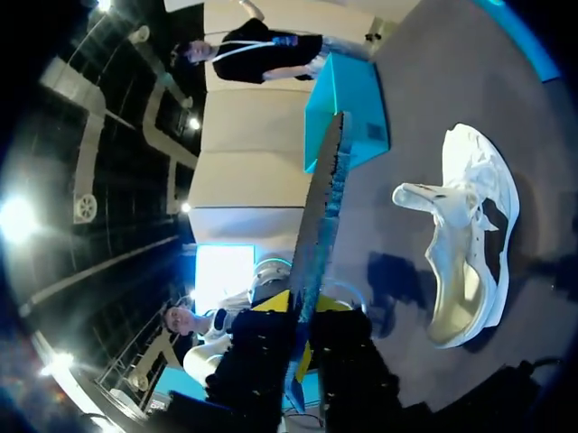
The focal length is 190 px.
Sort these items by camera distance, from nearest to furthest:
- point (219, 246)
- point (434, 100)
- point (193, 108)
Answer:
1. point (434, 100)
2. point (219, 246)
3. point (193, 108)

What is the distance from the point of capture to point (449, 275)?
180 mm

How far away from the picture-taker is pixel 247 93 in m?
1.851

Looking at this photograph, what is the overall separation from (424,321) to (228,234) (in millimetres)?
1939

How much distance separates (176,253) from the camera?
4427 mm

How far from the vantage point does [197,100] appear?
3.720 metres

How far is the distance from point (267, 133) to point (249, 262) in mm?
1464

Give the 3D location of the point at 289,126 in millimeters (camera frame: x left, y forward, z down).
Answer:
(146, 2017, -1107)

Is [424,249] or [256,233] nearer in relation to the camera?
[424,249]

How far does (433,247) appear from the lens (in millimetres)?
174

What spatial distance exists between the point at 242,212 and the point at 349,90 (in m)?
1.608

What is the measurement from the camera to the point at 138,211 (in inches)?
121.87

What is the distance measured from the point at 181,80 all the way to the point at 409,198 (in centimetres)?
551.6

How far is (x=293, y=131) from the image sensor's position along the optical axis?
6.672 feet

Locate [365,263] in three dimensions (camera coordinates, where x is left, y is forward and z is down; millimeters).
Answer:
(-192, 546, 128)

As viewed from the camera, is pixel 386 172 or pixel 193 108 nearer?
pixel 386 172

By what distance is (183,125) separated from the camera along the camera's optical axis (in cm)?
388.8

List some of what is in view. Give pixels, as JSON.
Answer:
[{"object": "shoe", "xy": [471, 242]}, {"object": "insole", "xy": [322, 210]}]
